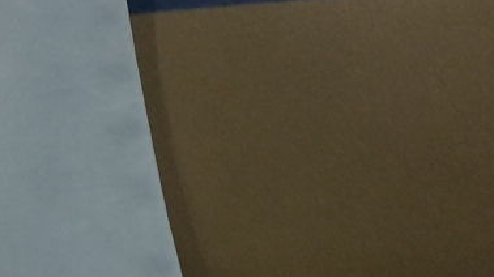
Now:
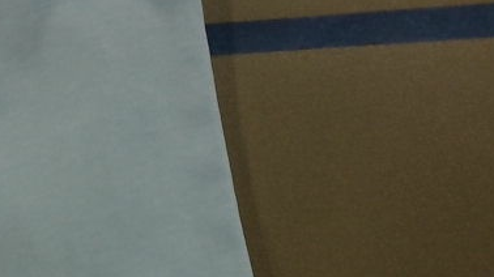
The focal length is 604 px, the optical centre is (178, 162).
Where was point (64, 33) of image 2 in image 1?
out of view
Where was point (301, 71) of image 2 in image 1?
[219, 26]
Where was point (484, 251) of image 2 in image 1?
[396, 202]
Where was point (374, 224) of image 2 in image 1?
[289, 177]
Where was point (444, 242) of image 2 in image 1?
[358, 194]
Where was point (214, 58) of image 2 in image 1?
[134, 15]
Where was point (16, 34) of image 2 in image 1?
out of view
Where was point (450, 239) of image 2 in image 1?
[363, 191]
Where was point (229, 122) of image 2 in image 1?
[148, 78]
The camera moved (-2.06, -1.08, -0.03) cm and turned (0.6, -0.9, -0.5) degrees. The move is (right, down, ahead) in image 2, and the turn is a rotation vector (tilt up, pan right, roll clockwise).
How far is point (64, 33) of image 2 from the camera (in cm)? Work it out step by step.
Same point in image 1: out of view, so can't triangulate
Depth ≈ 18.3 cm
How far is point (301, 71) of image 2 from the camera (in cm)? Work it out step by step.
Same point in image 1: (219, 26)
Lens distortion: small
With the camera's turn undone = (219, 26) rotated by (-0.6, 0.9, 0.5) degrees = (230, 33)
Parallax in x = 230 − 301 = -71 px
Pixels from centre = 230 − 178 = 52 px
Depth = (focal length × move right − pixels from centre × move ahead) / parallax = (604 × (-2.06) − 52 × (-0.03)) / (-71) = (-1244.24 − (-1.56)) / (-71) = -1242.68 / (-71) = 17.5 cm
